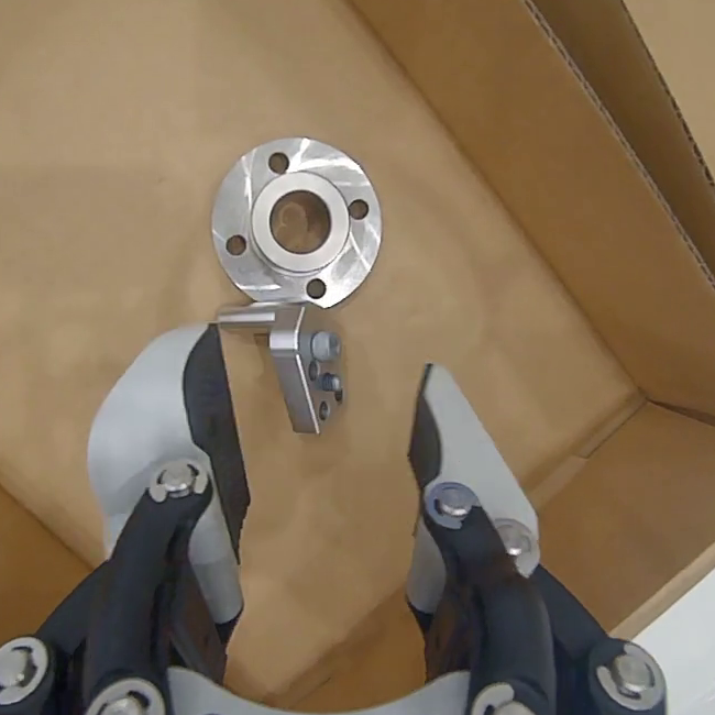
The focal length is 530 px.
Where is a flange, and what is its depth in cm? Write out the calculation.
Pixel: (294, 209)
Edges: (212, 214), (380, 227)
Size in the image = √((380 - 212)² + (227 - 214)²) = 169 px
Real size ≈ 5.4 cm
Distance from the camera = focal length × real size / size in the image = 530 × 5.4 / 169 = 16.9 cm
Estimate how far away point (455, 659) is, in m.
0.076
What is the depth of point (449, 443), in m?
0.103
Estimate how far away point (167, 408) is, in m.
0.104
